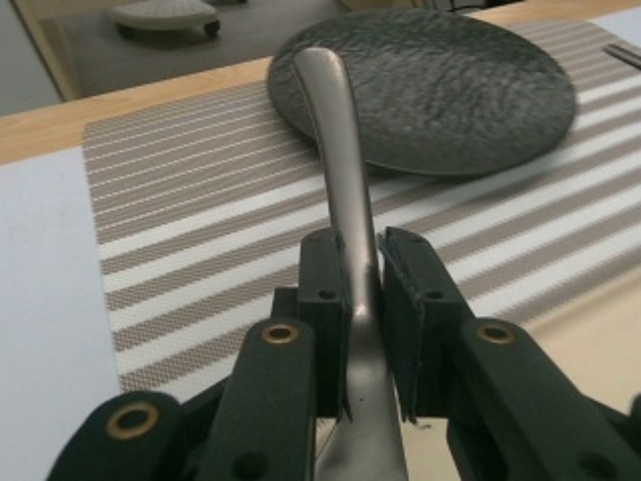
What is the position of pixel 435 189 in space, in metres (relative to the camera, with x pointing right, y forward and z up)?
(0.068, 0.258, 0.030)

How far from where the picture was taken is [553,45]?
1.238 ft

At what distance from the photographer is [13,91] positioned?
1120mm

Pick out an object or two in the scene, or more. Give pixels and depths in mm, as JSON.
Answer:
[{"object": "dark round plate", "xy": [433, 91], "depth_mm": 310}, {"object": "metal utensil", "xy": [339, 131], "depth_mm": 130}, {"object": "striped placemat", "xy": [195, 201], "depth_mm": 250}]

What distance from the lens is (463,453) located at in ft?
0.223

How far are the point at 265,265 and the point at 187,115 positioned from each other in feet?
0.483

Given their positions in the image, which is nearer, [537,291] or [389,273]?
[389,273]

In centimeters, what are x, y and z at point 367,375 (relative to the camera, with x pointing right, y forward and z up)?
(0.9, 8.4, -2.6)

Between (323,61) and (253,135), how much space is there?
147 millimetres

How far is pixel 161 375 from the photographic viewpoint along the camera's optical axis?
0.601 feet

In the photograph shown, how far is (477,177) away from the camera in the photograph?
10.46 inches

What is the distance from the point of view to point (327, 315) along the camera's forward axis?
0.239 feet

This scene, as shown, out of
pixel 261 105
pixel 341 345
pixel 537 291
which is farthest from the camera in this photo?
pixel 261 105

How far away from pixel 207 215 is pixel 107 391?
10.4 centimetres

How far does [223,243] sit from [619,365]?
19.3 centimetres

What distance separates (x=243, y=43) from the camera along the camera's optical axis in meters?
1.622

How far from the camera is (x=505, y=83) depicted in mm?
312

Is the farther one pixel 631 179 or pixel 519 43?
pixel 519 43
